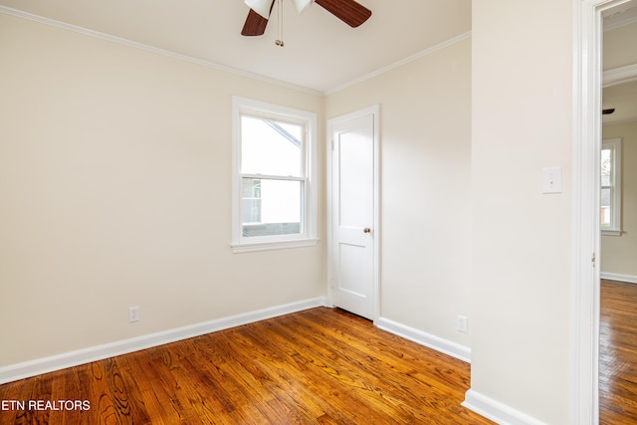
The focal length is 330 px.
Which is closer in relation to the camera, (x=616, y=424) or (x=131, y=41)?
(x=616, y=424)

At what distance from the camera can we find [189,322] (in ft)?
9.89

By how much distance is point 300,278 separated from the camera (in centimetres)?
376

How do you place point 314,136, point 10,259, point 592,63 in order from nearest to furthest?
point 592,63 < point 10,259 < point 314,136

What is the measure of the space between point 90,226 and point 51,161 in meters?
0.53

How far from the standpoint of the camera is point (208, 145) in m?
3.10

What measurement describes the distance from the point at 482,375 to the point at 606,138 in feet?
14.5

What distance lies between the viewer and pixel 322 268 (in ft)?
13.0

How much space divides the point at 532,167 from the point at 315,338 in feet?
7.23

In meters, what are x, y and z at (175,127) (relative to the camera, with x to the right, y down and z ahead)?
(-1.28, -0.76, 2.92)

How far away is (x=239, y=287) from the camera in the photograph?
3318 millimetres

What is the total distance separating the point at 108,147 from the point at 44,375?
67.9 inches

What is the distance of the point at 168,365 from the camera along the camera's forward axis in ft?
8.11

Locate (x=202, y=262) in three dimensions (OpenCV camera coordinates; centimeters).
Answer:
(-109, 47, 308)

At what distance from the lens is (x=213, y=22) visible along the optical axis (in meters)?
2.37

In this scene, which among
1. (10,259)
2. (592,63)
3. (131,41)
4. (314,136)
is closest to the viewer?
(592,63)

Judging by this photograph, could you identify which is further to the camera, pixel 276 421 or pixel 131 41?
pixel 131 41

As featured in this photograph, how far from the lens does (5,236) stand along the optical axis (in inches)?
88.0

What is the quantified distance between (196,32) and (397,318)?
9.82ft

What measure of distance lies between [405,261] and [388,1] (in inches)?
81.6

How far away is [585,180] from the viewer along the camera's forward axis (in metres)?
1.49

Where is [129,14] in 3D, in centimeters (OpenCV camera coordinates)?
(-132, -139, 229)

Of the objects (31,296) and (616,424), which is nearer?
(616,424)
